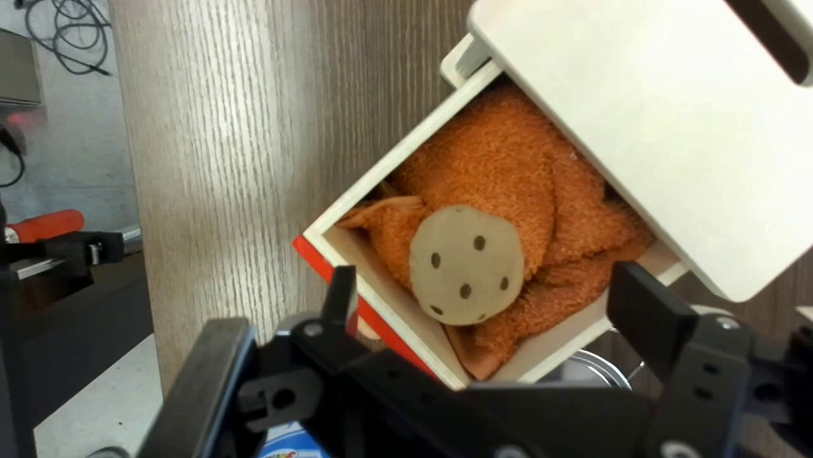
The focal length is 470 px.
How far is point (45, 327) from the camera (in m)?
0.437
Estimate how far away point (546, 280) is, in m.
0.222
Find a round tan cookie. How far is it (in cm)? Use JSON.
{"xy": [466, 264], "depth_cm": 20.0}
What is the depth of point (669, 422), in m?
0.075
